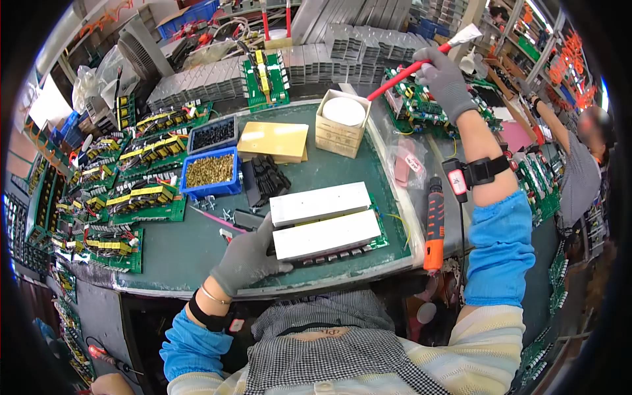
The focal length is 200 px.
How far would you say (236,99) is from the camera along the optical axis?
0.587 meters

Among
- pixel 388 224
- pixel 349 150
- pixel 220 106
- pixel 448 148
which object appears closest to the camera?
pixel 388 224

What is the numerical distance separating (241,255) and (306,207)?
13.3cm

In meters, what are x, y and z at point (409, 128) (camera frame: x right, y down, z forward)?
(0.288, -0.201, 0.543)

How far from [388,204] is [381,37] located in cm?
55.5

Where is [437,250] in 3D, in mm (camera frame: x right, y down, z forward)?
(248, 112, 343)

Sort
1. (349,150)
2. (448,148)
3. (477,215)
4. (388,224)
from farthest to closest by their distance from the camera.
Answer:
(448,148), (349,150), (388,224), (477,215)

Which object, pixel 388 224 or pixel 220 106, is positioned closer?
pixel 388 224

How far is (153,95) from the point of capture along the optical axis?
0.525 m

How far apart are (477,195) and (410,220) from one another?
190mm

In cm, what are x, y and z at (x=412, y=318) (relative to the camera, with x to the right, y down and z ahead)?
(41.3, 52.2, 66.1)

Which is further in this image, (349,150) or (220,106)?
(220,106)

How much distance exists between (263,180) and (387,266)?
319 mm

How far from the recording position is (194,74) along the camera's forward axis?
557mm

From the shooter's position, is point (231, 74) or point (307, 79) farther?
point (307, 79)

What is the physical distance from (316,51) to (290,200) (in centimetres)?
57.0

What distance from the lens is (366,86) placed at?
62.6cm

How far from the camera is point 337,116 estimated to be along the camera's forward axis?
0.410m

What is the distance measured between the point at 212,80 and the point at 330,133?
0.444 metres

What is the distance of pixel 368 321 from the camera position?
1.420 ft

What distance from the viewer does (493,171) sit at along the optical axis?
19.4 centimetres

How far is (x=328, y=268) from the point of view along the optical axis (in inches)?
14.80

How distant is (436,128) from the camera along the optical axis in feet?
1.787
